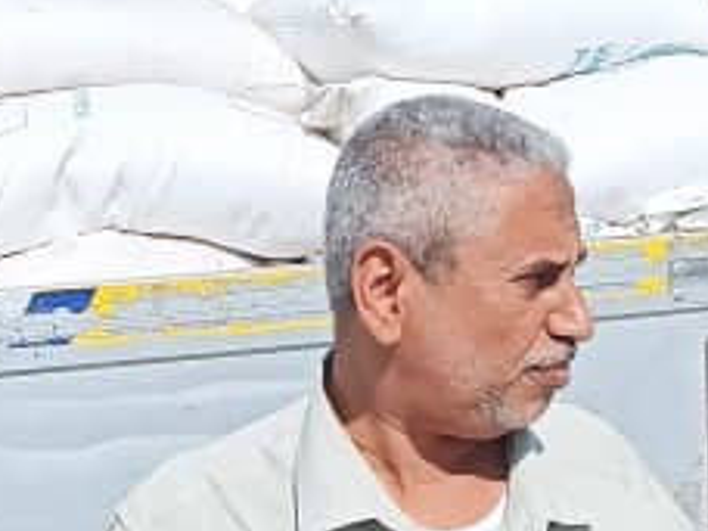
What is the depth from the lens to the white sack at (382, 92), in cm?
285.0
